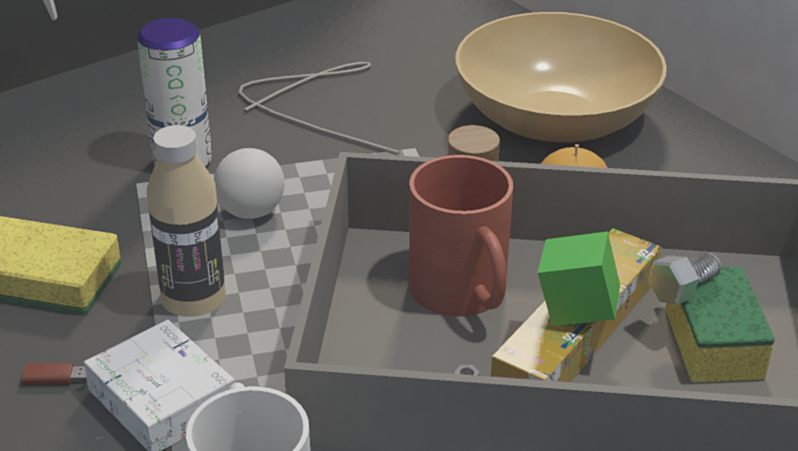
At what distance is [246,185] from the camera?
3.517ft

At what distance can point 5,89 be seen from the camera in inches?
52.47

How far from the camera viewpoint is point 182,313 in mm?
1007

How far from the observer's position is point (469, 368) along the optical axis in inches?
37.24

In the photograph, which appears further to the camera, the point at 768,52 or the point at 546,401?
the point at 768,52

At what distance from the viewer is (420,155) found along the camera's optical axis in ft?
3.918

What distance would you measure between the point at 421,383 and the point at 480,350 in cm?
13.5

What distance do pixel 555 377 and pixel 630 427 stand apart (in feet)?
0.259

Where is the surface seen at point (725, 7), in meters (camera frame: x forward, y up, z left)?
(1.351, 0.227, -0.338)

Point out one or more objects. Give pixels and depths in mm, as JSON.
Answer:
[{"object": "sponge", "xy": [723, 330], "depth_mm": 932}]

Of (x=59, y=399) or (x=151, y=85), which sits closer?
(x=59, y=399)

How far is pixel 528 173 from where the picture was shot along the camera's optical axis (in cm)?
104.5

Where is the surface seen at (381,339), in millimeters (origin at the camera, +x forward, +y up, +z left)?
(983, -86, 13)

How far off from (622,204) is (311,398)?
0.332m

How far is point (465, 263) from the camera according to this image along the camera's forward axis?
0.974 meters

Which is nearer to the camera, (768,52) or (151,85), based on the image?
(151,85)

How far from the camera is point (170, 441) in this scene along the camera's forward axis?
895 mm

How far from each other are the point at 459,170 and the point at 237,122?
1.007ft
